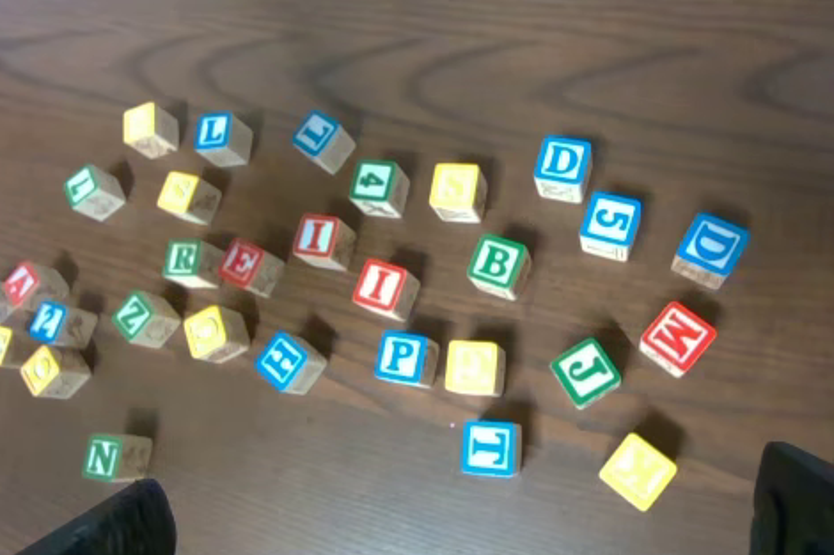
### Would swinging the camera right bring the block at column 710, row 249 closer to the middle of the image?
Yes.

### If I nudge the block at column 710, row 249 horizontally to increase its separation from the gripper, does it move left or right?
Right.

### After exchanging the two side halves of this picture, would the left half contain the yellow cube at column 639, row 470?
Yes.

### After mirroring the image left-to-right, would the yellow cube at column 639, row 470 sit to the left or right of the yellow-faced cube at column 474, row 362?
Left.

